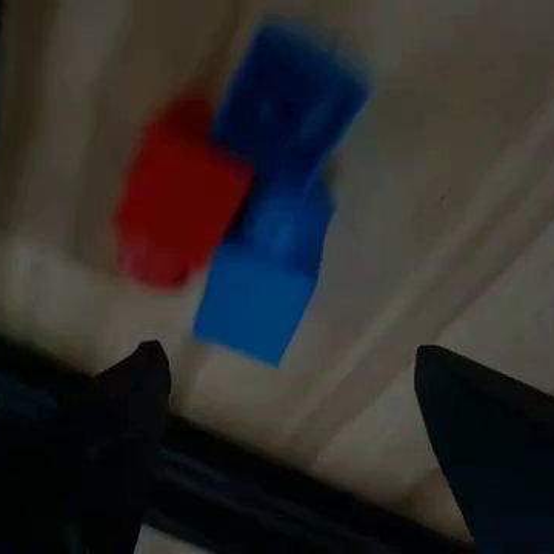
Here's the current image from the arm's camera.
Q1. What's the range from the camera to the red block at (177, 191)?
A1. 0.134 m

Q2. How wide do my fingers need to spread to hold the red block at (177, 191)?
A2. 0.031 m

